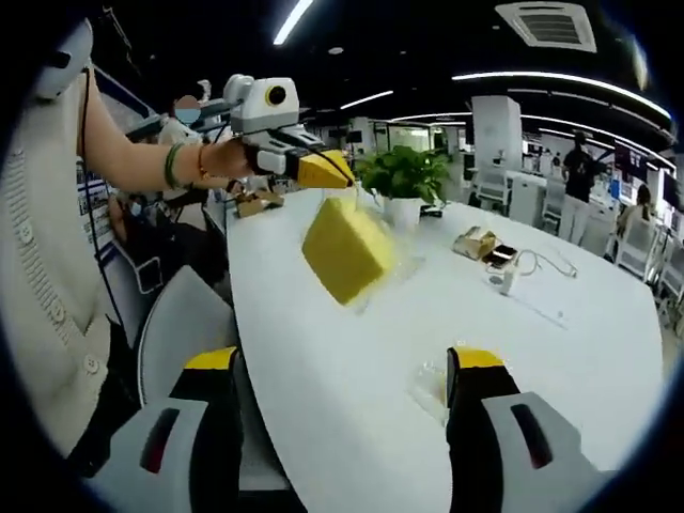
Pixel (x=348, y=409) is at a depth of 0.272 m.
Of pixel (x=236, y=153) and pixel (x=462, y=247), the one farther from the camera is pixel (x=462, y=247).
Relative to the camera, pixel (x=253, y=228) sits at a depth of 1.078 m.
